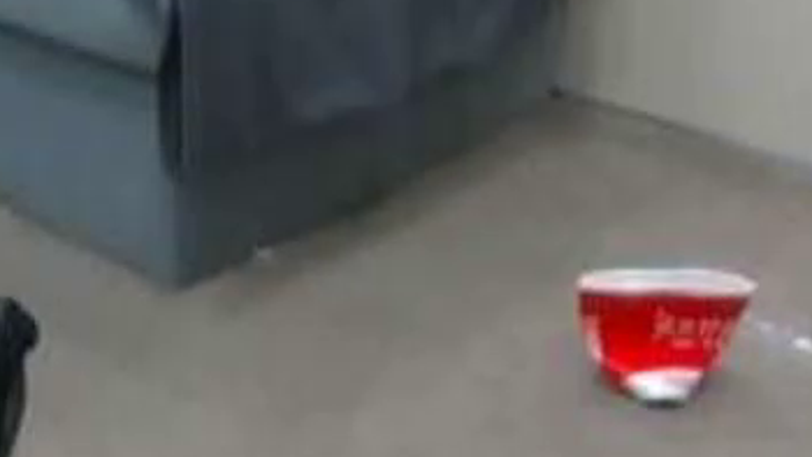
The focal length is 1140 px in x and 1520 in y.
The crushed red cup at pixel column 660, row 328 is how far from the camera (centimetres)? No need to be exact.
~100 centimetres
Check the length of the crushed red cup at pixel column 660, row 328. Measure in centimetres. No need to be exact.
~13 centimetres
